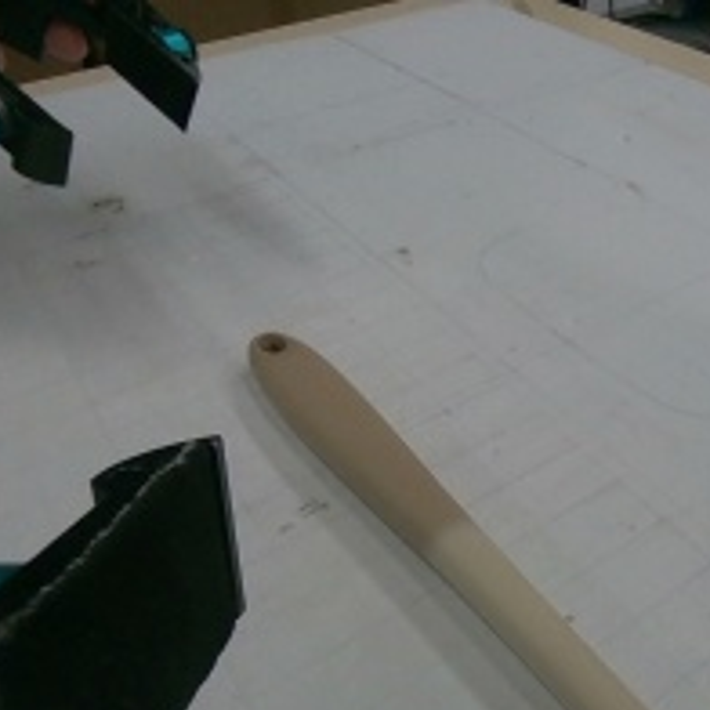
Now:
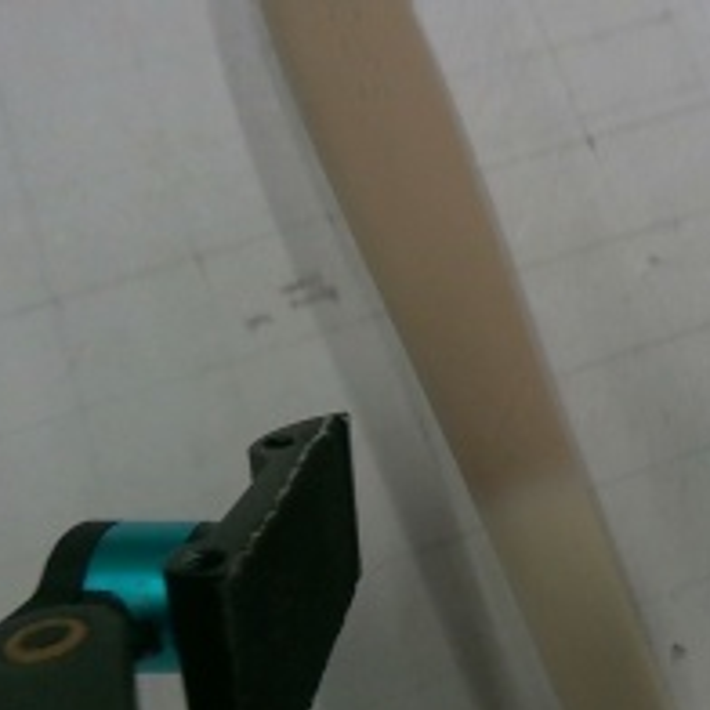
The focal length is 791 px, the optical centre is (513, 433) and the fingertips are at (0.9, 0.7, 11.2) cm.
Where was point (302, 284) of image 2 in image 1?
[307, 505]
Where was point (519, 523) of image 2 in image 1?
[450, 553]
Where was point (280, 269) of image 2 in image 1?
[293, 502]
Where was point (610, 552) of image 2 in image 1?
[513, 570]
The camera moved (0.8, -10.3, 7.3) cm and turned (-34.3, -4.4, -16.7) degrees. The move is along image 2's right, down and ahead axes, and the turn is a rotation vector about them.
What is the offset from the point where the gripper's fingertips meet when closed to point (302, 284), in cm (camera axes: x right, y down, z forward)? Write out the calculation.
Match in image 1: (307, 505)
Lens distortion: small
With the camera's turn undone = (307, 505) rotated by (34.3, 4.4, 16.7) degrees = (407, -64)
Disparity in y = -64 − 284 = -348 px
Pixels from centre = -64 − 433 = -497 px
Depth = (focal length × move down − pixels from centre × move ahead) ÷ disparity = (791 × (-10.3) − (-497) × 7.3) ÷ (-348) = (-8147.3 − (-3628.1)) ÷ (-348) = -4519.2 ÷ (-348) = 13.0 cm
Right of the camera = (x − centre x) × depth ÷ focal length = (302 − 513) × 13.0 ÷ 791 = -3.5 cm
Down from the camera = (y − centre y) × depth ÷ focal length = (284 − 433) × 13.0 ÷ 791 = -2.4 cm
Offset = (right, down, depth) − fingertips = (-3.5, -2.4, 13.0) − (0.9, 0.7, 11.2) = (-4.4, -3.1, 1.8) cm
Between the fingers? no
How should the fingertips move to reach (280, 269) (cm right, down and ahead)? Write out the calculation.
Match in image 1: (293, 502)
Lens distortion: small
With the camera's turn undone = (293, 502) rotated by (34.3, 4.4, 16.7) degrees = (393, -73)
Disparity in y = -73 − 269 = -342 px
Pixels from centre = -73 − 433 = -506 px
Depth = (focal length × move down − pixels from centre × move ahead) ÷ disparity = (791 × (-10.3) − (-506) × 7.3) ÷ (-342) = (-8147.3 − (-3693.8)) ÷ (-342) = -4453.5 ÷ (-342) = 13.0 cm
Right of the camera = (x − centre x) × depth ÷ focal length = (280 − 513) × 13.0 ÷ 791 = -3.8 cm
Down from the camera = (y − centre y) × depth ÷ focal length = (269 − 433) × 13.0 ÷ 791 = -2.7 cm
Offset = (right, down, depth) − fingertips = (-3.8, -2.7, 13.0) − (0.9, 0.7, 11.2) = (-4.7, -3.4, 1.8) cm
Between the fingers? no
